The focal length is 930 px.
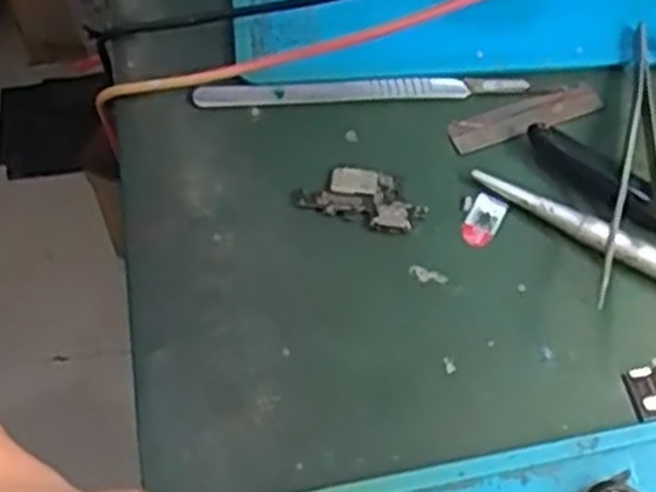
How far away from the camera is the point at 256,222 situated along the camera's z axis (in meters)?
0.303

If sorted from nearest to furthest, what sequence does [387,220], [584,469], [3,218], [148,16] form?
1. [584,469]
2. [387,220]
3. [148,16]
4. [3,218]

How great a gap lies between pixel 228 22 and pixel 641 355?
0.181m

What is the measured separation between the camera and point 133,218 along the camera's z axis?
0.989ft

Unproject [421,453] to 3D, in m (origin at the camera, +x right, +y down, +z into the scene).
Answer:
(0.027, 0.059, 0.263)

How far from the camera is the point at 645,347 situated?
0.283 metres

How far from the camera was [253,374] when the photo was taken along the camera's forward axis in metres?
0.276

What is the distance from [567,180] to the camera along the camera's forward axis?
0.311 meters

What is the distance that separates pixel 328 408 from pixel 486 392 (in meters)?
0.047

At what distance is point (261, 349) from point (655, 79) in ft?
0.574

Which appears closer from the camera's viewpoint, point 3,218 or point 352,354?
point 352,354

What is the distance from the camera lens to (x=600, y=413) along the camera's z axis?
0.892 ft

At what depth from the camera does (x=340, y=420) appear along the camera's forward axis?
26.9cm

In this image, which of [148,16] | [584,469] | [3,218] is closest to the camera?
[584,469]

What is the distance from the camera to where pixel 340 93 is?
0.329 meters

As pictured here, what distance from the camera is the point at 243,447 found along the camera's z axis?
264 mm

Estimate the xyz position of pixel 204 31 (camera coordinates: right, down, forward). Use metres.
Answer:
(-0.045, -0.078, 0.335)

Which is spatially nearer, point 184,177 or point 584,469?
point 584,469

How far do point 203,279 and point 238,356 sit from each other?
0.029 metres

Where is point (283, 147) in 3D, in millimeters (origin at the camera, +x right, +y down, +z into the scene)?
(-15, -34, 317)

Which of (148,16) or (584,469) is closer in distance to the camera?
(584,469)

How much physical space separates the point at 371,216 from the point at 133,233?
0.254 ft
